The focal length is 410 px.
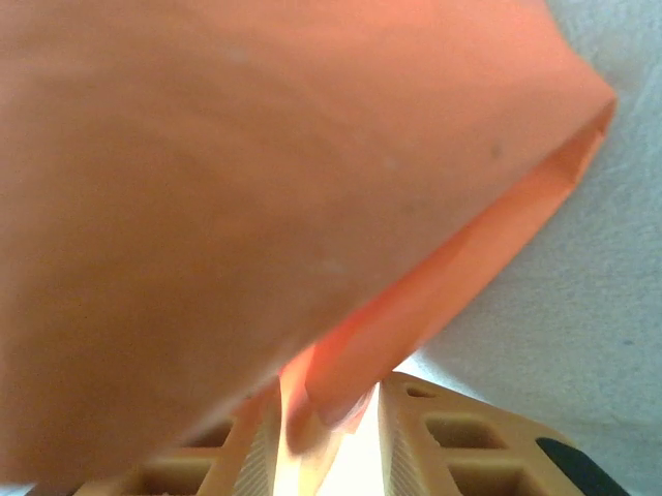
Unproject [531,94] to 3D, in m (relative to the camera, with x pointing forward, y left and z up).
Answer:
(0.062, -0.031, 0.023)

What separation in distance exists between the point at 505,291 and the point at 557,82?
3.7cm

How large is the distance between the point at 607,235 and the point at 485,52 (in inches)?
1.34

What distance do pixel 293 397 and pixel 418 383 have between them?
2.8 centimetres

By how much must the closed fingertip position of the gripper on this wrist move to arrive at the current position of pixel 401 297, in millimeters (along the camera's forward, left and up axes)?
(-16, -13, 24)

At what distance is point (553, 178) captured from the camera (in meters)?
0.064

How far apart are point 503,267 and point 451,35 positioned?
41 millimetres

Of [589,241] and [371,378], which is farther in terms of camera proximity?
[371,378]

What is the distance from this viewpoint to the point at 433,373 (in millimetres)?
98

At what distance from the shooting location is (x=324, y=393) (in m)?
0.088

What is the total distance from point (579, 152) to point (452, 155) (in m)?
0.019

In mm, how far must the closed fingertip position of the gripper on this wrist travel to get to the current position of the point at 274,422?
15

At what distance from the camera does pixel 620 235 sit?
0.199 feet

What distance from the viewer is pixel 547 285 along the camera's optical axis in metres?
0.071

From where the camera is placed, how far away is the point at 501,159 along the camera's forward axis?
0.066 m

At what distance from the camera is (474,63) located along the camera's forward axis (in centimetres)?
6.5

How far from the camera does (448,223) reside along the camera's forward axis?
72mm

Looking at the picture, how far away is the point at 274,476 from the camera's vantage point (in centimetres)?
8.7

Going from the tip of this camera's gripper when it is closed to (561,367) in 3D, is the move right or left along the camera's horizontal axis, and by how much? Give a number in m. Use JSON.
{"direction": "right", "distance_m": 0.042}

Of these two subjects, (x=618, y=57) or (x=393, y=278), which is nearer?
(x=618, y=57)

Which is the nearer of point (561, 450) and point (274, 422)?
point (561, 450)

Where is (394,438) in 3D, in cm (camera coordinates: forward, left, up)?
(7.5, -1.2, -3.6)

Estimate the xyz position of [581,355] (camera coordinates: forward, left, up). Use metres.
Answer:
(0.071, -0.045, -0.020)
